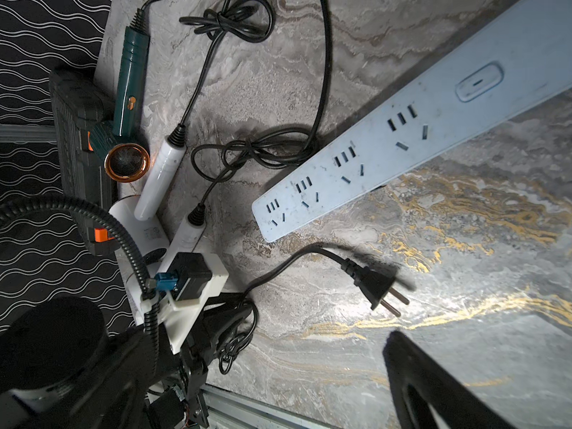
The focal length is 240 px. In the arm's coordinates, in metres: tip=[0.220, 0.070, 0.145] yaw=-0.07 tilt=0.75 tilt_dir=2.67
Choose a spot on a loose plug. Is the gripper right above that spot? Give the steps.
Loose plug: at (376, 287)
Going straight down, the gripper lands at: (381, 250)
Error right in the image: about 0.001 m
Error up in the image: about -0.028 m
Image right, in the arm's axes = (cos(yaw), sin(yaw)) = (cos(-0.07), sin(-0.07)) = (0.998, -0.070)
Image up, in the arm's axes = (-sin(yaw), cos(yaw)) = (0.070, 0.998)
Move = error right * image right + error up * image up = 0.001 * (0.998, -0.070) + (-0.028) * (0.070, 0.998) = (-0.001, -0.028) m
Target = tip + move = (0.220, 0.070) + (-0.001, -0.028) = (0.219, 0.042) m
Distance to move = sqrt((-0.001)^2 + (-0.028)^2) = 0.028 m
Lined up (within 0.02 m)? 0.028 >= 0.02, so no
